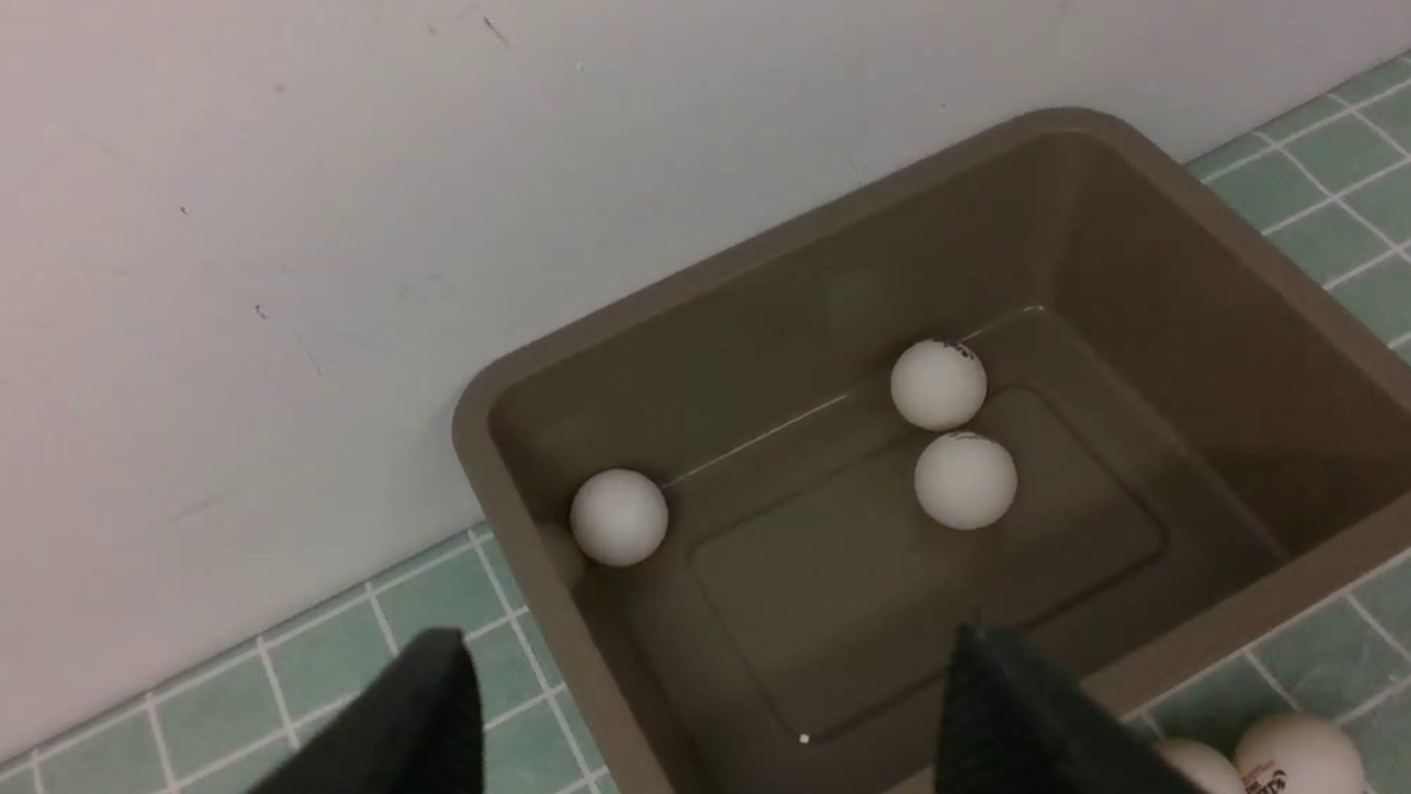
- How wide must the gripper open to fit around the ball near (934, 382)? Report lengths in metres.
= 0.040
